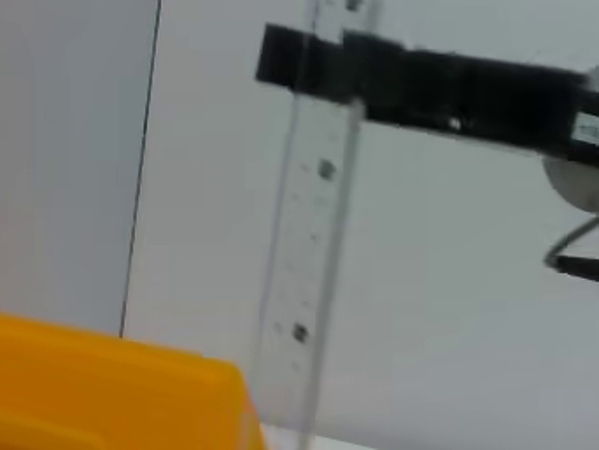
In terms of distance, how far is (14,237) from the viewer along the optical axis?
2.323 feet

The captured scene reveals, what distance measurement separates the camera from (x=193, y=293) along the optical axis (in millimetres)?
862

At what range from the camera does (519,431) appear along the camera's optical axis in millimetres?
802

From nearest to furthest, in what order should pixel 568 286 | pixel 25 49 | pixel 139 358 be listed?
pixel 139 358 < pixel 25 49 < pixel 568 286

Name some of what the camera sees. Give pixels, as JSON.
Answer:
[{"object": "transparent plastic ruler", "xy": [312, 268]}]

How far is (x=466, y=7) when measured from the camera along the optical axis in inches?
30.84

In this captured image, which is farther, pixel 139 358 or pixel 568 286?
pixel 568 286

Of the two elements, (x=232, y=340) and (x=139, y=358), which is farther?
(x=232, y=340)

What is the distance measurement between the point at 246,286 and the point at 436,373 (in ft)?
0.536

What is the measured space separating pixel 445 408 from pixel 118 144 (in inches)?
12.67

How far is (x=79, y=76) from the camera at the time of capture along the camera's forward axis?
751 mm

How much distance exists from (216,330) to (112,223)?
4.68 inches

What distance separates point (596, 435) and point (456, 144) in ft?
0.768

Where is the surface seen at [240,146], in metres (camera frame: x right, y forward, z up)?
(-0.046, 0.839, 0.062)

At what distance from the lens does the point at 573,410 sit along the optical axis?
2.592ft

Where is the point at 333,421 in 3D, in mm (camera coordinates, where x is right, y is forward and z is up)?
(27, 839, -152)

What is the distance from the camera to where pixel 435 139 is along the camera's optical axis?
2.621ft

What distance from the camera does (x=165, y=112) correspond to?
2.798 ft
